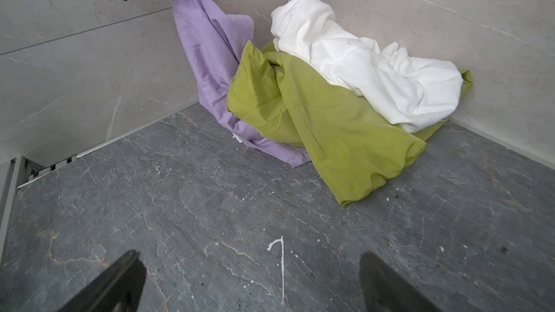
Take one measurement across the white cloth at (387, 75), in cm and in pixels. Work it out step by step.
Real span ≈ 32.9 cm
Edges: (272, 19), (455, 109)
Span in the image = √((455 − 272)² + (109 − 19)²) = 204 px
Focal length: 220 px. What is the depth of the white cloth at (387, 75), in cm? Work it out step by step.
Depth = focal length × real span ÷ span in the image = 220 × 32.9 ÷ 204 = 35.5 cm
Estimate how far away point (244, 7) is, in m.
0.557
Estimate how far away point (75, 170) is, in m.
0.415
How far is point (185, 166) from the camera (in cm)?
39.0
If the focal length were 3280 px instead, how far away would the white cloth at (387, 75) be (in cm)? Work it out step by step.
Depth = focal length × real span ÷ span in the image = 3280 × 32.9 ÷ 204 = 529.0 cm
